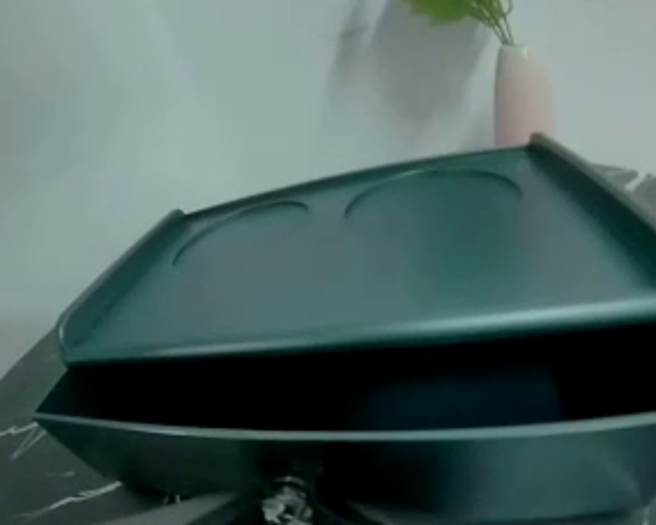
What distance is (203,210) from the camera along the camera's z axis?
9.58 inches

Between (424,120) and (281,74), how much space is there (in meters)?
0.20

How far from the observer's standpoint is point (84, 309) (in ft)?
0.49

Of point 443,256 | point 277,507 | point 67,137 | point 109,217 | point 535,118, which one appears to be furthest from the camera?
point 109,217

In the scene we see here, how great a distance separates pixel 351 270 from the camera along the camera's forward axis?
0.13 m

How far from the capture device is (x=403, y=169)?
0.679 ft

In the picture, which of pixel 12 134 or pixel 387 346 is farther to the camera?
pixel 12 134

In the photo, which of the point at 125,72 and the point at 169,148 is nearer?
the point at 125,72

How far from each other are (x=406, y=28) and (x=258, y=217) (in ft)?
1.05

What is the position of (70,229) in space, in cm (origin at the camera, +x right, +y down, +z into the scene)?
(-31.6, -5.1, 36.7)

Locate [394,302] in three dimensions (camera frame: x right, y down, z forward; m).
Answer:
(0.021, 0.012, 0.108)

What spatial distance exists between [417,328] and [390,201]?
0.311ft

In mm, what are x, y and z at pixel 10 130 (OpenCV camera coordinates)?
(-349, -165, 296)

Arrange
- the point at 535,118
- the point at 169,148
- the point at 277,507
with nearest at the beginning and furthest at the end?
the point at 277,507 → the point at 535,118 → the point at 169,148

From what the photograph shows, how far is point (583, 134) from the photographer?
0.34m

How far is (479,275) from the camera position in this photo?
0.11 metres

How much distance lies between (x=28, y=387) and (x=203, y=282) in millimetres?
251

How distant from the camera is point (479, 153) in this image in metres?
0.19

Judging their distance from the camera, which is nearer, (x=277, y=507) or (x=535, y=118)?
(x=277, y=507)

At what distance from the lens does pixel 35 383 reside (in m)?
0.24

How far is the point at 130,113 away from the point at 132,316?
1.368 ft

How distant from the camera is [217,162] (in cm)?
58.4

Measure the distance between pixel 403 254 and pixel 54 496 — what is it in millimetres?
225
